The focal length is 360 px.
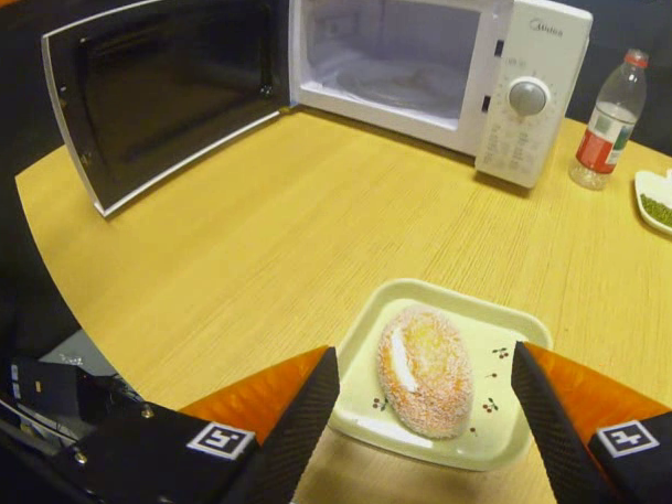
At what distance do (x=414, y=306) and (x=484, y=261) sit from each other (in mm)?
88

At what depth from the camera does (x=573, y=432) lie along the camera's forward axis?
74 mm

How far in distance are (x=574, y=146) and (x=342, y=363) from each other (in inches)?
20.61

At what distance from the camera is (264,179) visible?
40.3 cm

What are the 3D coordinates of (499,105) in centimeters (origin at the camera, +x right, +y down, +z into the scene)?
(16.4, -17.2, 30.8)

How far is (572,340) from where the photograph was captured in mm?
234

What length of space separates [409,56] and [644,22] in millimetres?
535

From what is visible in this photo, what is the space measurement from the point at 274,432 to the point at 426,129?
420mm

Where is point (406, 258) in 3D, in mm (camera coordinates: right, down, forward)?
(63, 7, 312)

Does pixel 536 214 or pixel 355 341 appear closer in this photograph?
pixel 355 341

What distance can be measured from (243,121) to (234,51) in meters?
0.116

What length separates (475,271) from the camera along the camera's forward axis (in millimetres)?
296

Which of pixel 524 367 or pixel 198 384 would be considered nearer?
pixel 524 367

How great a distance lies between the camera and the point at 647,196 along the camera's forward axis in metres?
0.339

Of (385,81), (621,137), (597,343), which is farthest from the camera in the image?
(385,81)

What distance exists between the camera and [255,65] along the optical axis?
0.422m

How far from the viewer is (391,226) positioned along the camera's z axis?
0.341 metres

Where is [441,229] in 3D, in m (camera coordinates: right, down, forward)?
(0.103, -0.024, 0.336)

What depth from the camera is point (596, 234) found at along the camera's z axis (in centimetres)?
31.8

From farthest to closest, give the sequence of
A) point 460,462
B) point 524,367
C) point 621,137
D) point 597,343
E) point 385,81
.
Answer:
point 385,81
point 621,137
point 597,343
point 460,462
point 524,367

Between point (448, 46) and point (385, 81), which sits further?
point (385, 81)

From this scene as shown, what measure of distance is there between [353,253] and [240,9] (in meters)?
0.363

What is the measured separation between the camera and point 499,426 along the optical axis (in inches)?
7.70
